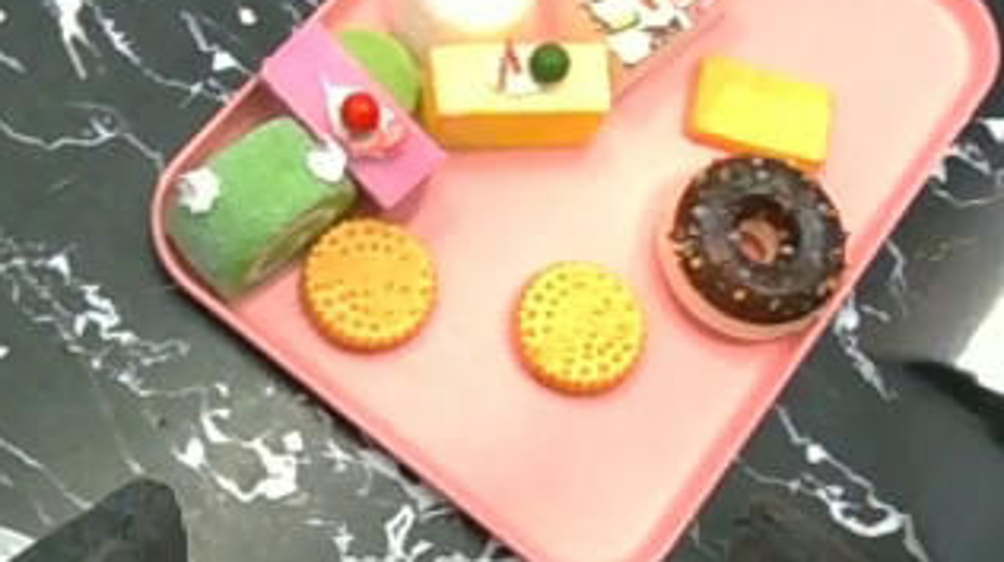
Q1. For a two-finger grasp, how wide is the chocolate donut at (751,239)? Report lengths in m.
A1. about 0.065 metres

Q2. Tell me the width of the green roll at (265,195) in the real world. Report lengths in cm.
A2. about 4.2 centimetres

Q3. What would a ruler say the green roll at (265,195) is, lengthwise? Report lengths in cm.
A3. about 6.2 centimetres

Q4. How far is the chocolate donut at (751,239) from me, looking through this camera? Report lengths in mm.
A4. about 515 millimetres

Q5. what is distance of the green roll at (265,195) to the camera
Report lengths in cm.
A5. about 44.7 centimetres

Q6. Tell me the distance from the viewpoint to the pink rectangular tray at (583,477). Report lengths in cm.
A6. about 49.0 centimetres

